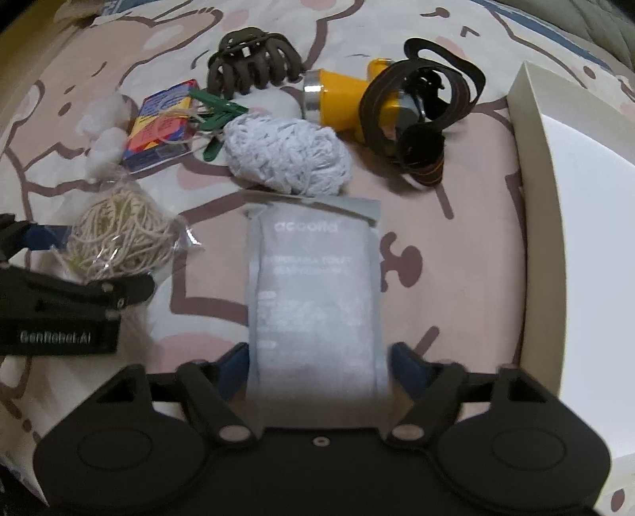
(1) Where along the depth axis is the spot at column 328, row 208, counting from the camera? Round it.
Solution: 0.15 m.
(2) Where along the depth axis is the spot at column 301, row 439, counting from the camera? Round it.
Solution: 0.05 m.
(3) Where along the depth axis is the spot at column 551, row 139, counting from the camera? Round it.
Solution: 0.18 m.
